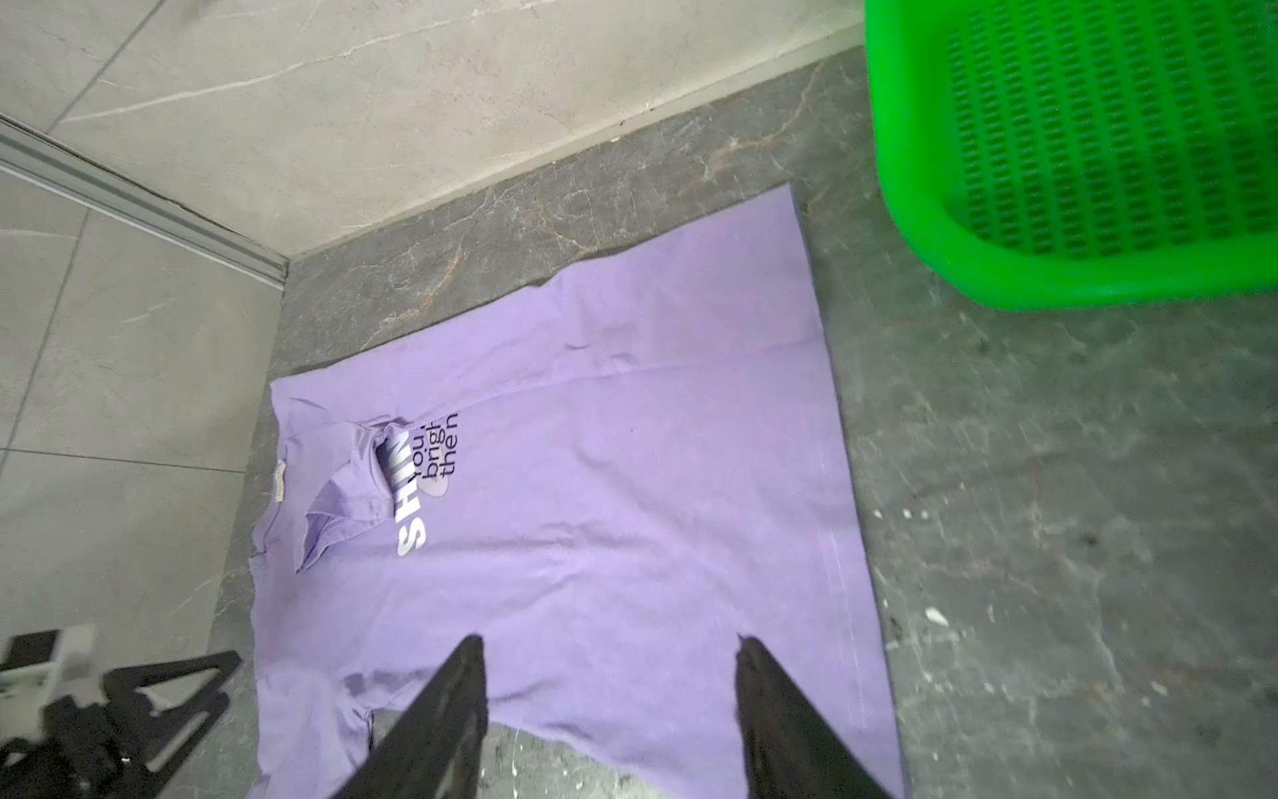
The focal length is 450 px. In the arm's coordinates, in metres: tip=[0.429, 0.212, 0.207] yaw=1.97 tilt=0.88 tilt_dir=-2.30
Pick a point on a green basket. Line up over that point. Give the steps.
Green basket: at (1075, 126)
Where the gripper would land: (764, 586)
Offset right in the image ≈ 0.181 m
Offset up in the image ≈ 0.212 m
Image right, in the arm's axes = (cos(yaw), sin(yaw)) = (cos(1.97), sin(1.97)) = (-0.389, 0.921)
Image up, in the arm's axes = (-sin(yaw), cos(yaw)) = (-0.921, -0.389)
Move = offset right · image right + offset up · image up = 0.181 · (-0.389, 0.921) + 0.212 · (-0.921, -0.389) = (-0.266, 0.084) m
New position = tip + move = (0.429, 0.212) + (-0.266, 0.084) = (0.163, 0.296) m
Length of the move = √((-0.266)² + 0.084²) = 0.279 m
Lined up already (within 0.02 m)? 0.279 ≥ 0.02, so no
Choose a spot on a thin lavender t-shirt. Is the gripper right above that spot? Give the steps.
Thin lavender t-shirt: at (566, 475)
Where the gripper would land: (764, 586)
Offset right in the image ≈ -0.137 m
Offset up in the image ≈ 0.070 m
Image right, in the arm's axes = (cos(yaw), sin(yaw)) = (cos(1.97), sin(1.97)) = (-0.389, 0.921)
Image up, in the arm's axes = (-sin(yaw), cos(yaw)) = (-0.921, -0.389)
Move = offset right · image right + offset up · image up = -0.137 · (-0.389, 0.921) + 0.070 · (-0.921, -0.389) = (-0.011, -0.153) m
New position = tip + move = (0.429, 0.212) + (-0.011, -0.153) = (0.418, 0.059) m
Length of the move = √((-0.011)² + (-0.153)²) = 0.153 m
Lined up (within 0.02 m)? 0.153 ≥ 0.02, so no
